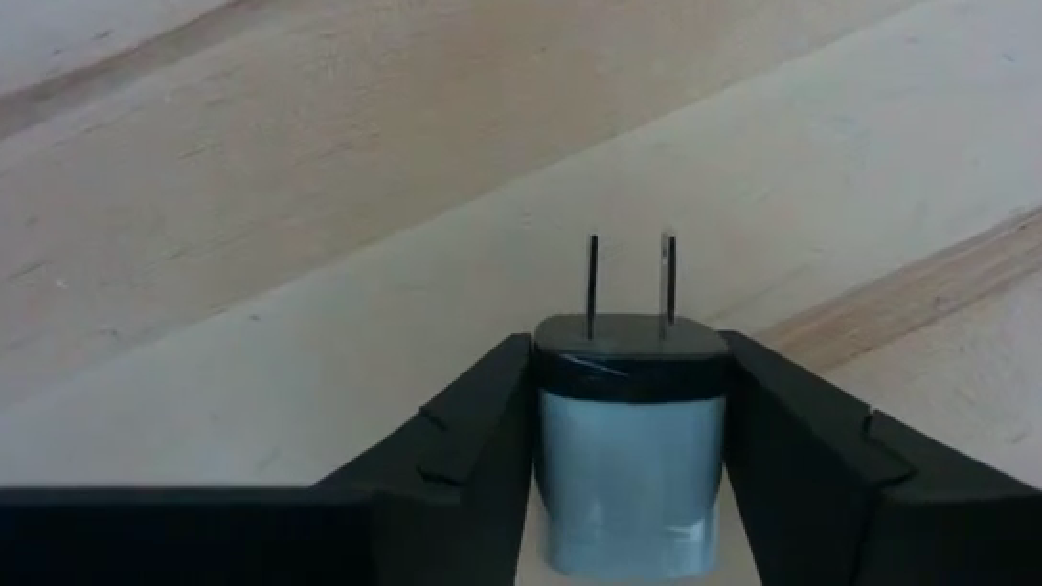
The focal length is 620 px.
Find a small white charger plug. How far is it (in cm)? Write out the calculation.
Position in the image: (629, 454)
Edges: (539, 407), (724, 407)
Apparent span = 724 - 539 = 185 px
Actual span ~ 2.5 cm
Distance = focal length * actual span / apparent span = 620 * 2.5 / 185 = 8.4 cm
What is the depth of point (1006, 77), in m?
0.104
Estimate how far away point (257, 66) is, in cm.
10.0
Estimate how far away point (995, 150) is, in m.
0.105
